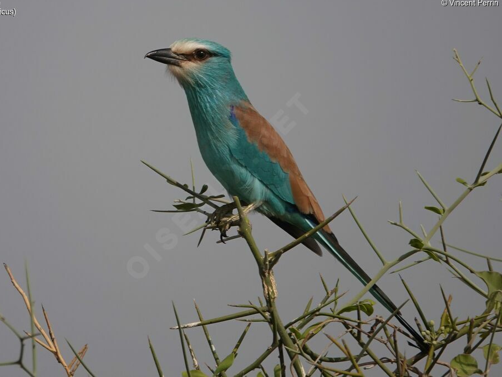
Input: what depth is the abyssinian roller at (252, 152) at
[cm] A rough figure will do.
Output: Approximately 83 cm
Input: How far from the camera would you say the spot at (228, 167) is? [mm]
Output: Approximately 820 mm
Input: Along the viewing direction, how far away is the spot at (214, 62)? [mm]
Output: Approximately 854 mm
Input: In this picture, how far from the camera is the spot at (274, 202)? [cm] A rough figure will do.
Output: Approximately 83 cm
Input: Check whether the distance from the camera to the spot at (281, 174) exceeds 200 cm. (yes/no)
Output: No
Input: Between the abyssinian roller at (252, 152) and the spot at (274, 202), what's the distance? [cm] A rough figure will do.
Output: Approximately 5 cm
